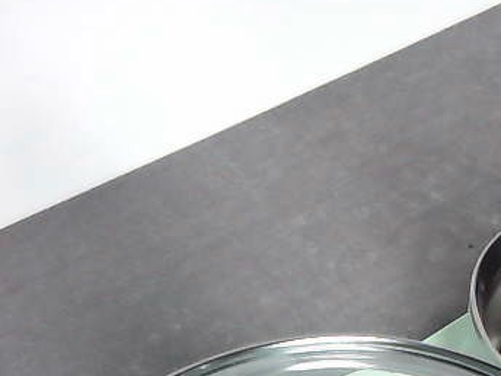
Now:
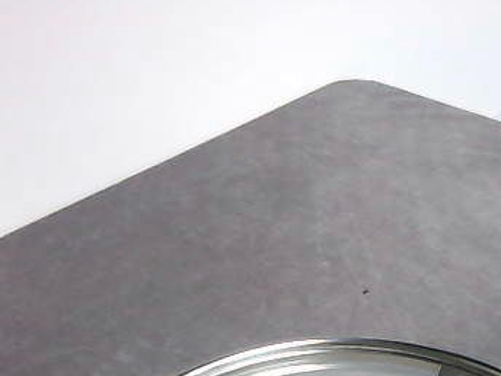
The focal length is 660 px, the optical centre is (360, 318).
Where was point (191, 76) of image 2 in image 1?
out of view
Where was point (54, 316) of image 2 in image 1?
[398, 134]
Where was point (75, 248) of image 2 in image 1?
[408, 84]
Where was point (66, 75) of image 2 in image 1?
out of view
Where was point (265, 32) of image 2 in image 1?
out of view
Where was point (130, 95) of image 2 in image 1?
out of view
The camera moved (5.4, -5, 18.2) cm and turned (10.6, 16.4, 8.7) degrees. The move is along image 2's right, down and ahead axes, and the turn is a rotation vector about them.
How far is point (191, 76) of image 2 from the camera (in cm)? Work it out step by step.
Same point in image 1: out of view, so can't triangulate
Depth by eye ≈ 68.0 cm
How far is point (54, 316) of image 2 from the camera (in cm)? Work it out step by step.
Same point in image 1: (398, 134)
Lens distortion: small
Without the rotation = (398, 134) rotated by (-10.6, -16.4, -8.7) degrees = (189, 268)
Shift in x = 189 - 54 = 135 px
Pixels from centre = 189 - 360 = -171 px
Depth = (focal length × move right - pixels from centre × move ahead) / shift = (660 × 5.4 - (-171) × 18.2) / 135 = (3564 - (-3112.2)) / 135 = 6676.2 / 135 = 49.5 cm
